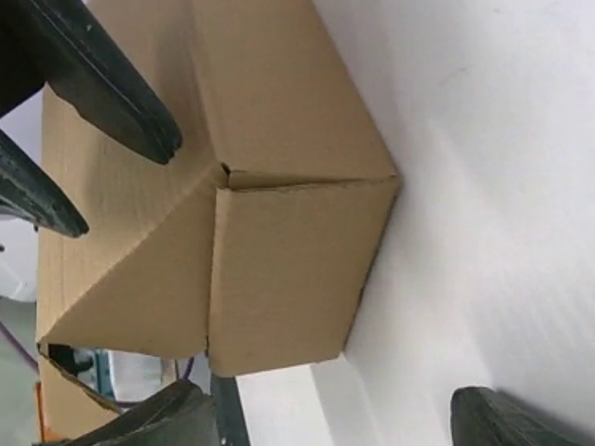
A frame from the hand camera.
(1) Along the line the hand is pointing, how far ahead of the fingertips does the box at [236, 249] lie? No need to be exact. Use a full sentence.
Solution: Looking down the gripper's axis, the fingertips are behind the box at [236, 249] by 5 centimetres.
